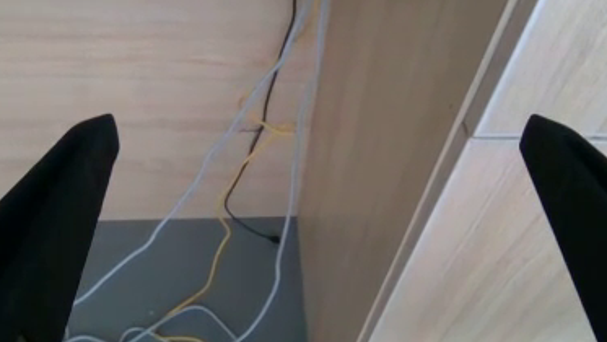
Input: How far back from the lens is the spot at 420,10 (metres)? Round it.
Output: 0.45 m.
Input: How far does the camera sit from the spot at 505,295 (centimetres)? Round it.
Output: 57 cm.
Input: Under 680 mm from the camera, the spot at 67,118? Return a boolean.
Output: False
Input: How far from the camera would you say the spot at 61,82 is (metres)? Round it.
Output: 0.91 m.
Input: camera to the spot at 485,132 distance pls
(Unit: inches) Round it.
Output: 15 in.
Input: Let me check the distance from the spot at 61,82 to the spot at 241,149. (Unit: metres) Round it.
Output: 0.36 m.
